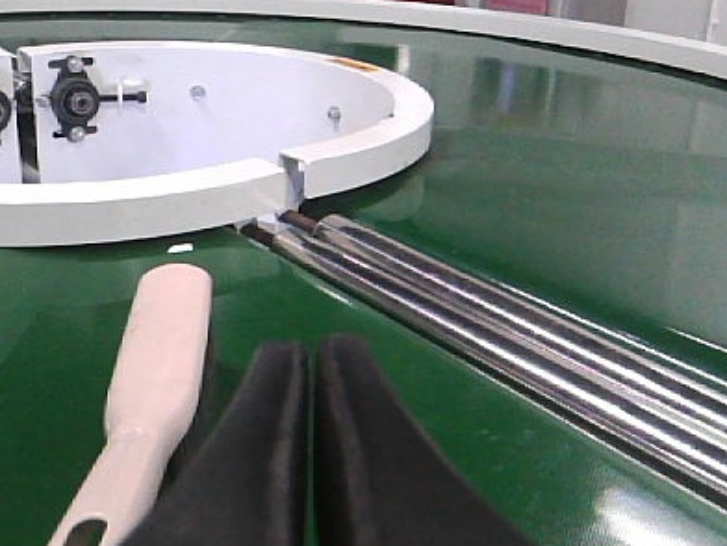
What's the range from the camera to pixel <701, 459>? 17.7 in
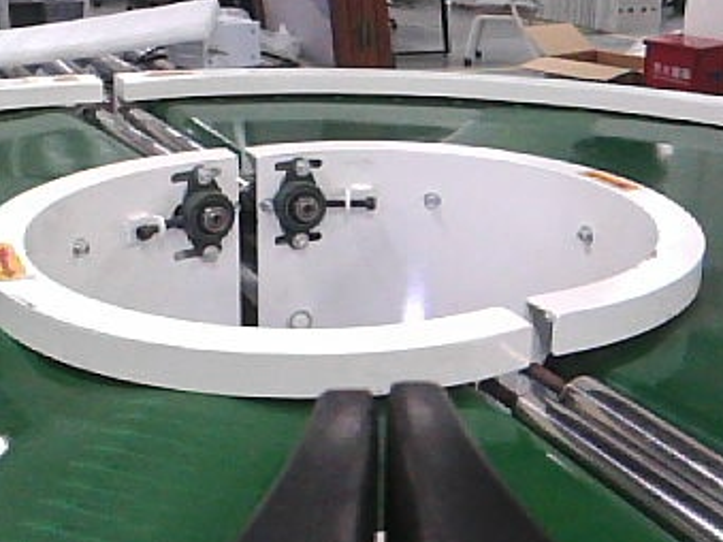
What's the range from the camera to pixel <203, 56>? 82.1 in
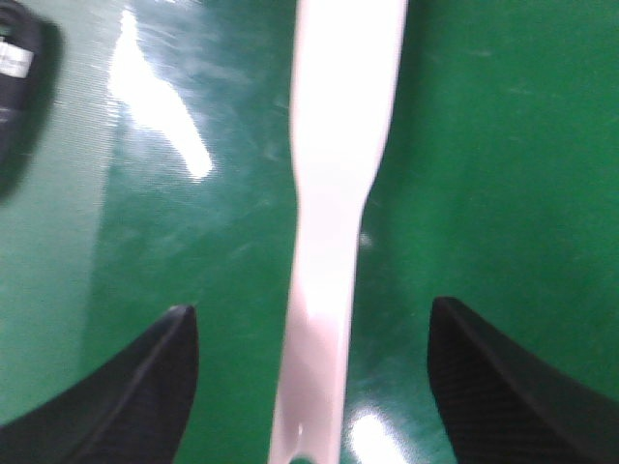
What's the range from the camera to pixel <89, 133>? 9.4 in
